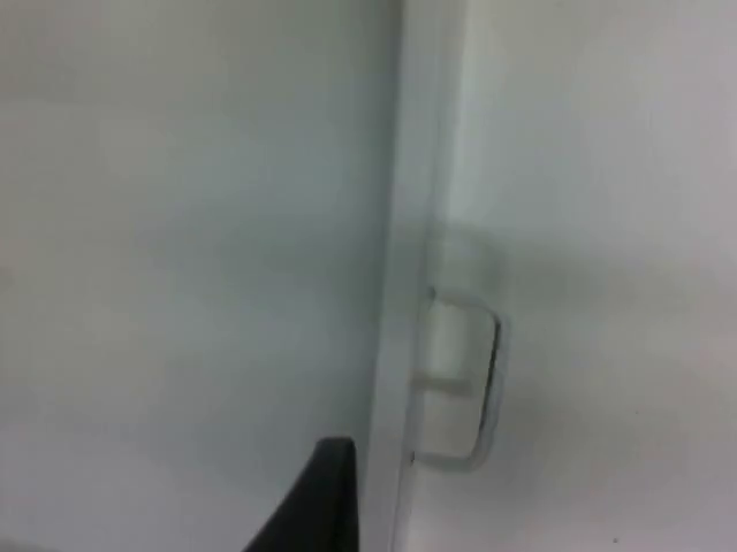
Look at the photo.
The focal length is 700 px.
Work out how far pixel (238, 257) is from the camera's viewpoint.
11.9 in.

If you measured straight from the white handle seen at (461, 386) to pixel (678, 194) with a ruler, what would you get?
4.3 in.

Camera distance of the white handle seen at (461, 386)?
11.2 in.

